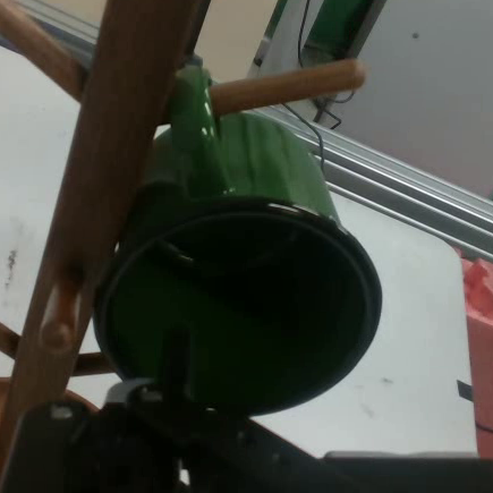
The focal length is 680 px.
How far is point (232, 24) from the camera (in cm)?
95.1
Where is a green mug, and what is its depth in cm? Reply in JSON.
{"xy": [235, 254], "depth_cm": 28.0}
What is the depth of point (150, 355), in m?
0.24
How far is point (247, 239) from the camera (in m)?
0.28
